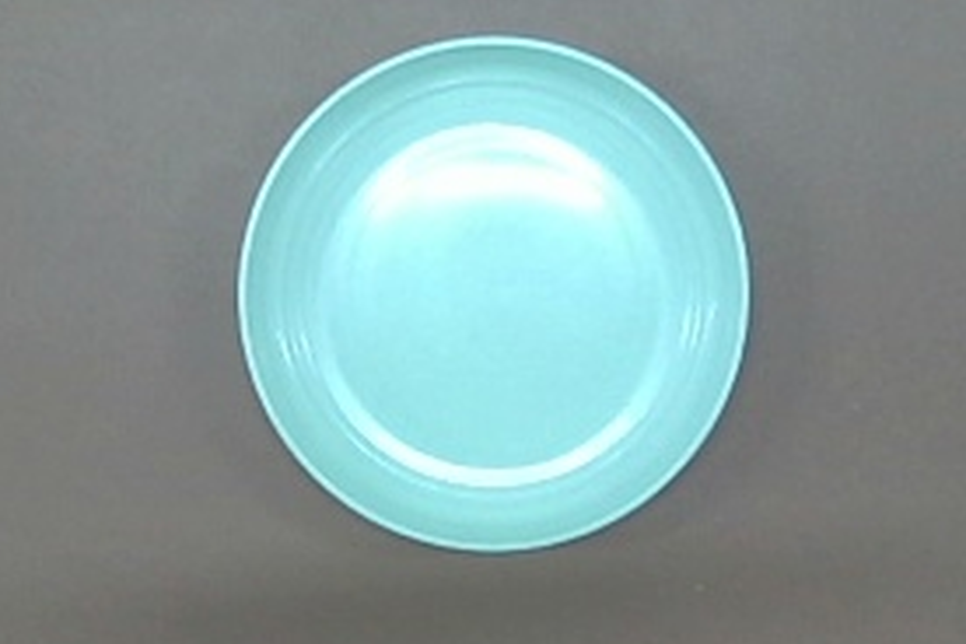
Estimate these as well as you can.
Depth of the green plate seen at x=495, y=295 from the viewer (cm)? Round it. 54 cm
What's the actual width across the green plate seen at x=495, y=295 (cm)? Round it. 20 cm
